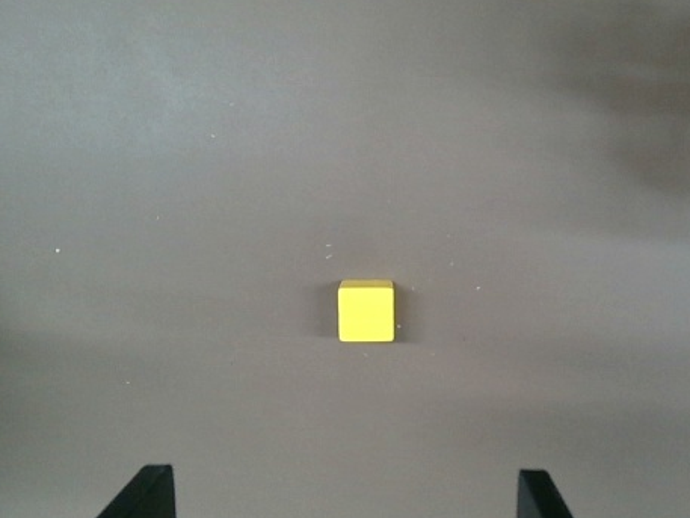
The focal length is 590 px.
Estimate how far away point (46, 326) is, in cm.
58.2
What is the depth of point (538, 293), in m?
0.57
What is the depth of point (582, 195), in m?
0.56
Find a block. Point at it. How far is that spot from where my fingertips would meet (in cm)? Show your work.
Where the fingertips would meet: at (351, 484), depth ≈ 16.4 cm
Block: at (364, 299), depth ≈ 52.4 cm
Forward = object depth - fingertip depth = 52.4 - 16.4 = 36.0 cm
Right of the fingertips ≈ -1.2 cm
Down from the fingertips ≈ -3.4 cm
Straight-line distance = √(forward² + right² + down²) = √(36.0² + (-1.2)² + (-3.4)²) = 36.2 cm
